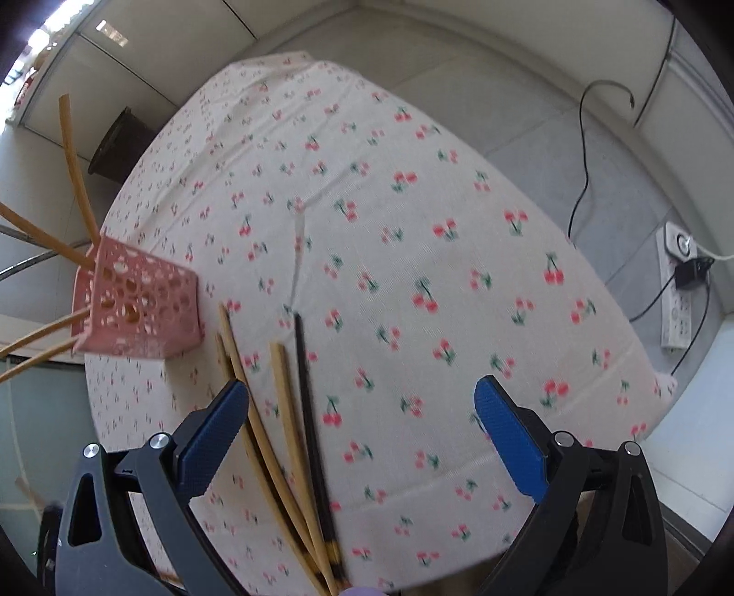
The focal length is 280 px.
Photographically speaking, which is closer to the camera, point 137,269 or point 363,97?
point 137,269

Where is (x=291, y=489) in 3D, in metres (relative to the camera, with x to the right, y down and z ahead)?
(-0.049, 0.129, 0.161)

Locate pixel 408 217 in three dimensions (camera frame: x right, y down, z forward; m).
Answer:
(0.028, -0.052, 0.166)

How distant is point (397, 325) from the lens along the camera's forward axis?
15.7cm

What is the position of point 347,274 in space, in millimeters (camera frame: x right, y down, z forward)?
(-9, -18, 172)

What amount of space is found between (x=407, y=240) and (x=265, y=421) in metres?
0.151

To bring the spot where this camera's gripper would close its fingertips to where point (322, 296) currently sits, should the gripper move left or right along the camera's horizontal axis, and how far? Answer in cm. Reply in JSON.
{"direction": "left", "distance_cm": 2.6}

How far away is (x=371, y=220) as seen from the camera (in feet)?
0.570

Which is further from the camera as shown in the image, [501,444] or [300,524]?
[300,524]

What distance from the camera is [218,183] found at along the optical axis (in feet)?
0.773

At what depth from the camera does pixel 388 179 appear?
175 millimetres

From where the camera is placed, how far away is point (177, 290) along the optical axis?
0.195 metres

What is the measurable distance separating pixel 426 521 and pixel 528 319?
0.132 meters

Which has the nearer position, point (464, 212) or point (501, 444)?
point (501, 444)

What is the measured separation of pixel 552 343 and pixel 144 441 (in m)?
0.390

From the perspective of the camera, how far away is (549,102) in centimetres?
38.9

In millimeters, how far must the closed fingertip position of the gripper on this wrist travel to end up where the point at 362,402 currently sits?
34

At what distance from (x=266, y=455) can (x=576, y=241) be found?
48.9 centimetres

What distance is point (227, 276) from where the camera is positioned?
207mm

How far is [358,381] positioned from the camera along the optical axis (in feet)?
0.521

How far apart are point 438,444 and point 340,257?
126mm

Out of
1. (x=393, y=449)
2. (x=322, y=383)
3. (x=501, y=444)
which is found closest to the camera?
(x=501, y=444)

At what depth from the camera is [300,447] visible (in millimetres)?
161

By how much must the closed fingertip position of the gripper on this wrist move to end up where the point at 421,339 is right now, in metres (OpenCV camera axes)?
(0.031, -0.017, 0.022)

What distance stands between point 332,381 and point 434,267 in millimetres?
89

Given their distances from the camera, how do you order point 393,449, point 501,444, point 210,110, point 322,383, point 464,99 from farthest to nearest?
point 464,99 > point 210,110 > point 322,383 > point 393,449 > point 501,444

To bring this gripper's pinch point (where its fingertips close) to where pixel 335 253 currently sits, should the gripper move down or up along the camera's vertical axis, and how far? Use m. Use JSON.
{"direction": "up", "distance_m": 0.068}
